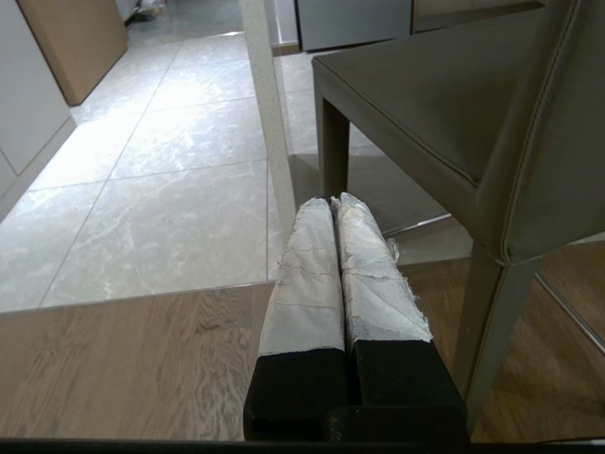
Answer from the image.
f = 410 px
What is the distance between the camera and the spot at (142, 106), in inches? roughly 78.1 in
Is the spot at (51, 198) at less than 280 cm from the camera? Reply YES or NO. YES
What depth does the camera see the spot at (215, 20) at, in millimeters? roughly 3006 mm
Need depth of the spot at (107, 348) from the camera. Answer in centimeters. roughly 91.8 cm
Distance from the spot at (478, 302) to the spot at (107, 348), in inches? roughly 33.0 in
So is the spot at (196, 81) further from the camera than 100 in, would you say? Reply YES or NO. NO
